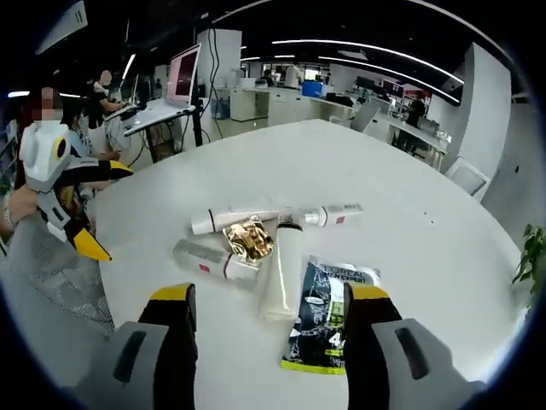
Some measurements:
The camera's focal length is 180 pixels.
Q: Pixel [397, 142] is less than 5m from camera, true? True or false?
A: true
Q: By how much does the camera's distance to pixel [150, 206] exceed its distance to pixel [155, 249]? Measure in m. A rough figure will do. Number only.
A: 0.08
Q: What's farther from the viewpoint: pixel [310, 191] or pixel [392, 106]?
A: pixel [392, 106]
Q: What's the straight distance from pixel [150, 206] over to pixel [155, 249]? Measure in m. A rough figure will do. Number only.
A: 0.12
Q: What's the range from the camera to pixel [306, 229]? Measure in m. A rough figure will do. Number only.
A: 0.30
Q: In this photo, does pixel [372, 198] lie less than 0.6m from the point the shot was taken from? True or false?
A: true
